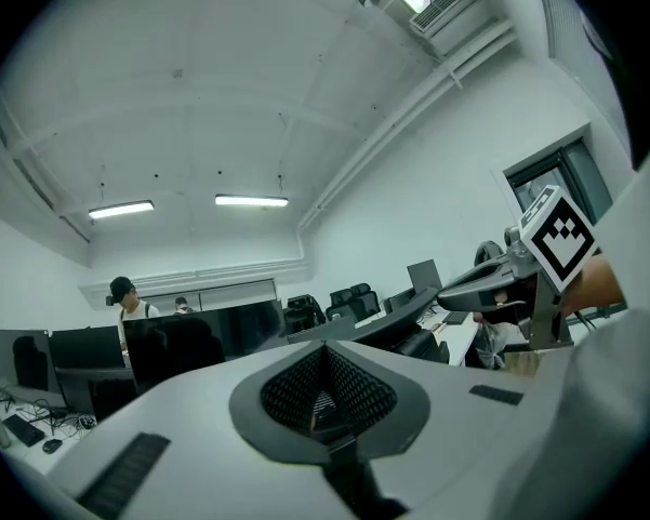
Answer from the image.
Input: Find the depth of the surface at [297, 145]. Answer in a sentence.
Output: The z-distance from the camera to the surface at [297, 145] is 223.7 cm.
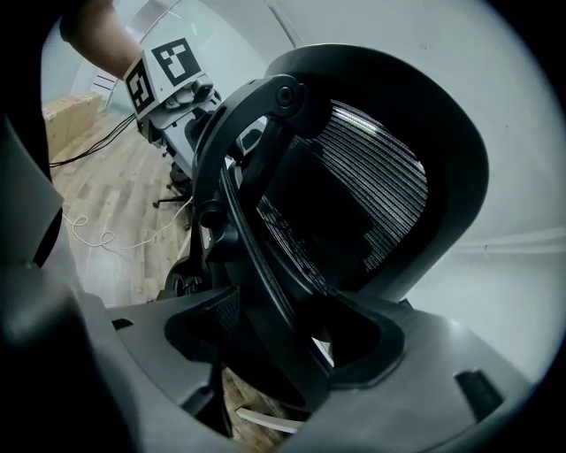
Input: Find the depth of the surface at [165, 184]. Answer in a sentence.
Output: The z-distance from the camera to the surface at [165, 184] is 124.0 cm.
